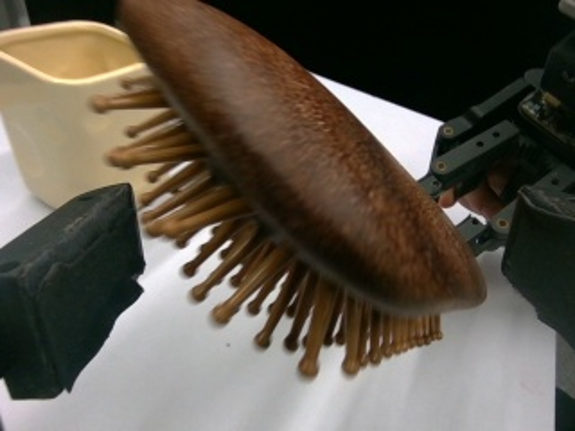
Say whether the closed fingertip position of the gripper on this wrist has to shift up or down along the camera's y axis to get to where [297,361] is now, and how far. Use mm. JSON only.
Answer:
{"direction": "down", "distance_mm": 82}

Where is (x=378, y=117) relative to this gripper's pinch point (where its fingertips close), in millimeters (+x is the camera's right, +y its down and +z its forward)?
(100, -122, 366)

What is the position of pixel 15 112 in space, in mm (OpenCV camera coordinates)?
(-159, -60, 229)

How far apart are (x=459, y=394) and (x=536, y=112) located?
16.1cm

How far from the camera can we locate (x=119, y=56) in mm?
273

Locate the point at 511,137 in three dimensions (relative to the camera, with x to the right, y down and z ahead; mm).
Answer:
(111, -39, 190)

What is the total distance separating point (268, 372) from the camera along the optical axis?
21.7cm

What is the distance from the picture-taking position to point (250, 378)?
8.40 inches

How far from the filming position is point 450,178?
191mm

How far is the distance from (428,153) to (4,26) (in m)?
1.724

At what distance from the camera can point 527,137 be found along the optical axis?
191mm

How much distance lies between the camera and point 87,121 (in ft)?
0.712

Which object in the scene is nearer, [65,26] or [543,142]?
[543,142]

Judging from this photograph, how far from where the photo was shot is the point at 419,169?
1.316 feet

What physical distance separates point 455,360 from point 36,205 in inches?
12.10

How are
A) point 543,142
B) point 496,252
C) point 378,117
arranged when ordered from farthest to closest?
point 378,117 → point 496,252 → point 543,142

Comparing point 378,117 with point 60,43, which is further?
point 378,117

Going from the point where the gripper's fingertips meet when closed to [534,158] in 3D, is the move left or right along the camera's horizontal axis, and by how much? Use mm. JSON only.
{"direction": "right", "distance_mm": 110}

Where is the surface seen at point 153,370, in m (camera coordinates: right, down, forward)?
(-0.071, 0.083, 0.208)

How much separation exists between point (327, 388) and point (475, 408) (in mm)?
86

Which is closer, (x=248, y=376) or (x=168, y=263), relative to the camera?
(x=248, y=376)

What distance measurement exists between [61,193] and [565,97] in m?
0.291

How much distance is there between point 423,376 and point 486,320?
7.5cm

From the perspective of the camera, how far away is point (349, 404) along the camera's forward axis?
0.690 feet

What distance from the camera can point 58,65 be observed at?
26.5 centimetres

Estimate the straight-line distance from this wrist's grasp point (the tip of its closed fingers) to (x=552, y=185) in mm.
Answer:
125

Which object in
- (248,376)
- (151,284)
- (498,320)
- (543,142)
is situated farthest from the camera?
(498,320)
